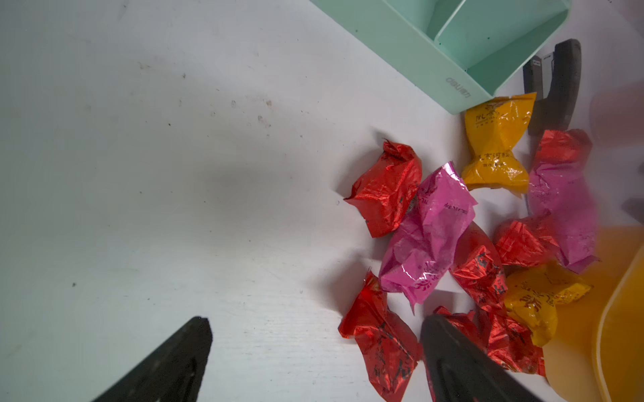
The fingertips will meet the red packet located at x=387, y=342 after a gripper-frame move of 2 inches to the right, 3 inches down and 2 inches forward.
